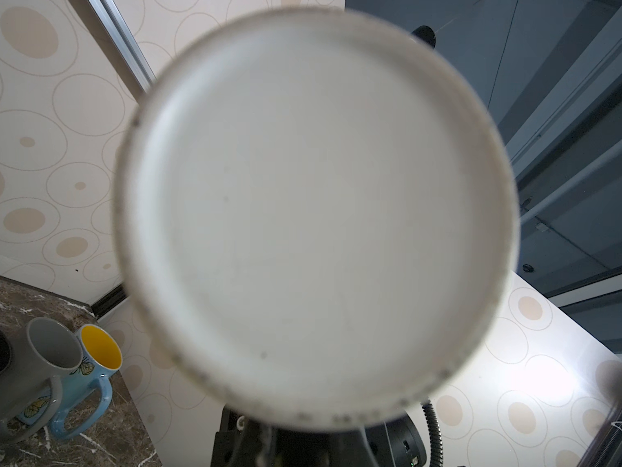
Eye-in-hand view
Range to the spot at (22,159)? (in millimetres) 438 millimetres
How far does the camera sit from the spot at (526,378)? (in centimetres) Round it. 67 centimetres
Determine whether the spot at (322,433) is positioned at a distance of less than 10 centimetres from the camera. yep
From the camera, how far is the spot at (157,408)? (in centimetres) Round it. 66 centimetres
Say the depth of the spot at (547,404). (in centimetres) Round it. 65 centimetres
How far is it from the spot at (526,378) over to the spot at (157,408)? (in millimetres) 902 millimetres
